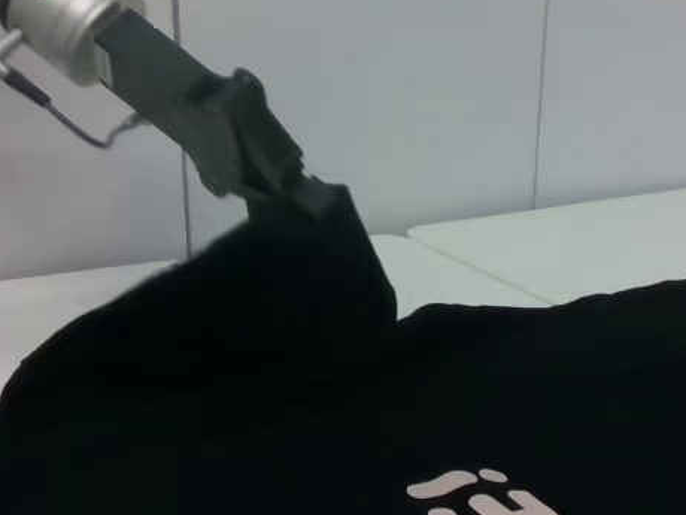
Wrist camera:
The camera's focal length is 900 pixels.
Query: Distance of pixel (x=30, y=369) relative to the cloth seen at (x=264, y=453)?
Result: 15.5 cm
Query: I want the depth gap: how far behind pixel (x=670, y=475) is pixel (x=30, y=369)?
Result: 7.9 cm
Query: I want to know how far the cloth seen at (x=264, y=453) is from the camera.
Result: 46.0 cm
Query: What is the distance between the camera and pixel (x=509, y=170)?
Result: 96.1 cm
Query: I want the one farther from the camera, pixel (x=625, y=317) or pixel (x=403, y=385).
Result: pixel (x=625, y=317)
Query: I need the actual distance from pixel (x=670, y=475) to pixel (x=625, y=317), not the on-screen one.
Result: 22.4 cm
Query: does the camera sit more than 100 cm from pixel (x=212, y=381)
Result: nope
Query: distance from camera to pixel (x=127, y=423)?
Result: 48.9 cm
